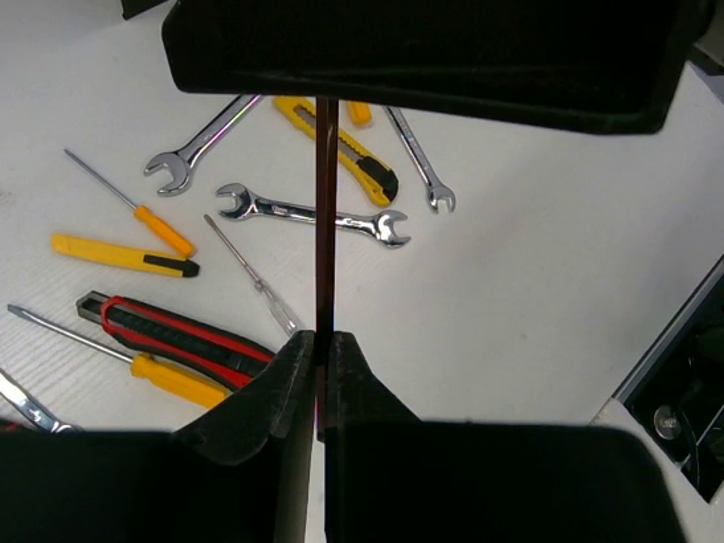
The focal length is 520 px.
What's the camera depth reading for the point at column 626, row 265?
49.0 centimeters

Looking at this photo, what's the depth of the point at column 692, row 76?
57.4 centimeters

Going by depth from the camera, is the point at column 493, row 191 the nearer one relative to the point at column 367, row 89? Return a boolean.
False

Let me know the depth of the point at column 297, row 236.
40.7 centimeters

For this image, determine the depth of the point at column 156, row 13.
41.7 centimeters

